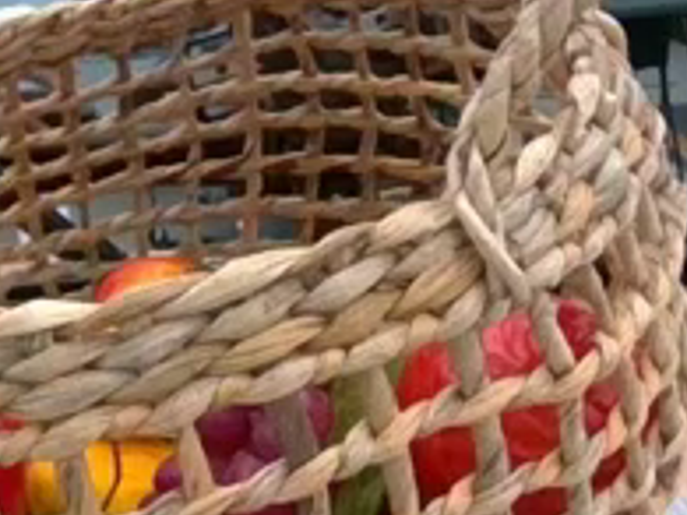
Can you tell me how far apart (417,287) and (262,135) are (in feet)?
0.778

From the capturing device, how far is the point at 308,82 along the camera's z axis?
46.3 centimetres

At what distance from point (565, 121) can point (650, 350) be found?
63 mm

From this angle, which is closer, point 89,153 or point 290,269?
point 290,269

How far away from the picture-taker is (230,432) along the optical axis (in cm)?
24.8

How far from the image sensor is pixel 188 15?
0.443 m

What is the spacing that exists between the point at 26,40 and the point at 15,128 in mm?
34

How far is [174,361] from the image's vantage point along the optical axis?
0.772 ft

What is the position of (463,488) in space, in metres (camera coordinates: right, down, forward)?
(0.027, 0.054, 0.266)

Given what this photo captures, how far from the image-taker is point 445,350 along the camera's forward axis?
0.260 m

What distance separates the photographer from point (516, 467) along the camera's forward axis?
27.5cm

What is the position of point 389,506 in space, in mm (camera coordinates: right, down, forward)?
(10, 57, 263)

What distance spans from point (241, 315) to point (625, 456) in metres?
0.116

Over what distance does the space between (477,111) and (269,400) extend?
7.7cm

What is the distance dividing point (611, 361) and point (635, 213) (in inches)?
1.53

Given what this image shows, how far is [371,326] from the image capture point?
24.8cm

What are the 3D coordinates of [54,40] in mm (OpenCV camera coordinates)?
(-110, -82, 431)

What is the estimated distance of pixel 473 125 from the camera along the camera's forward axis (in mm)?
257

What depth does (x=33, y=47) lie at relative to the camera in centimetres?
42.9
